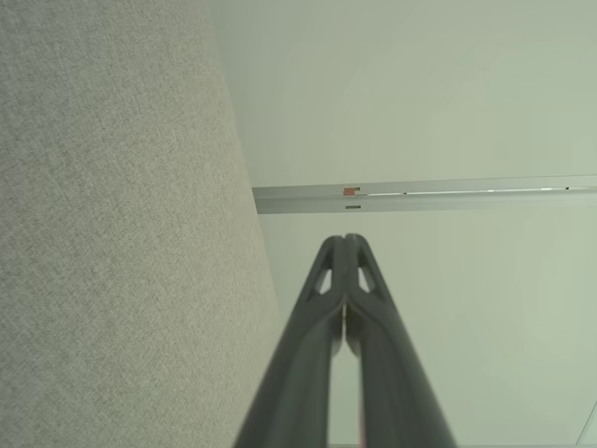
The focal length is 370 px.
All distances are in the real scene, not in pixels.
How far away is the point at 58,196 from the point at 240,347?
259 millimetres

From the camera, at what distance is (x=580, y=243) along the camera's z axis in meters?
0.757

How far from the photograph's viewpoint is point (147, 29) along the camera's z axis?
24.8cm

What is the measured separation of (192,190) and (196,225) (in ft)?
0.093

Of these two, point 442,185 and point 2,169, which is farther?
point 442,185

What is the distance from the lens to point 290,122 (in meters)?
0.739

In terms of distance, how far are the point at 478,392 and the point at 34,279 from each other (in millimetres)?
1179

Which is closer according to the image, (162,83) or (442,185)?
(162,83)

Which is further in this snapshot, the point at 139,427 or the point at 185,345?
the point at 185,345

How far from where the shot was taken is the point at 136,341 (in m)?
0.234

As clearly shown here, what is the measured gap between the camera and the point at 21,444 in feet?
0.540

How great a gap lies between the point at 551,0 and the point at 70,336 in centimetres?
76.7

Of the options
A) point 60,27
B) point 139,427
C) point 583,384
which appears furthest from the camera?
point 583,384

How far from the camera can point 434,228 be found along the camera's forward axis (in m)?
0.811

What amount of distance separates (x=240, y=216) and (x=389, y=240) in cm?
53.0

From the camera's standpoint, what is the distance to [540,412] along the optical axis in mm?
1038

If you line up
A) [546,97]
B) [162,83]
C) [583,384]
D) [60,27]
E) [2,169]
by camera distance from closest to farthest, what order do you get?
[2,169] → [60,27] → [162,83] → [546,97] → [583,384]

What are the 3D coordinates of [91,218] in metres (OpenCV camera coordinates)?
(-0.108, -0.003, 0.200)

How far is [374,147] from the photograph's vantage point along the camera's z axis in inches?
29.06

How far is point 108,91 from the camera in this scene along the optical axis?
0.212 metres

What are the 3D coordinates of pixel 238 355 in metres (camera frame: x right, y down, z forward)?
(-0.062, 0.137, 0.385)

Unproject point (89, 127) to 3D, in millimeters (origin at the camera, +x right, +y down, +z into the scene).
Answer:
(-109, -50, 199)

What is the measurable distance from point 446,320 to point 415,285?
0.468 feet
